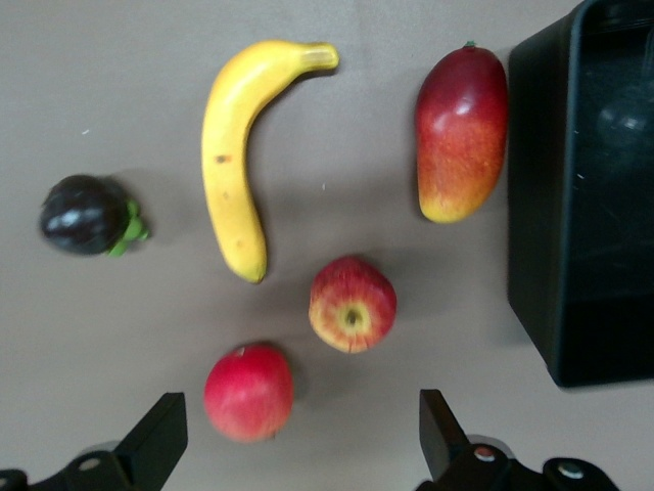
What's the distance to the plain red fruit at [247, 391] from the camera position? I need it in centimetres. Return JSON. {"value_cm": 32.0}
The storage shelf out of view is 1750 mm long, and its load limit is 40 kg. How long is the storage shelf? The storage shelf is 1750 mm long.
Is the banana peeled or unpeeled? The banana is unpeeled.
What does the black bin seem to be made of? Black plastic
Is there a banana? Yes, there is.
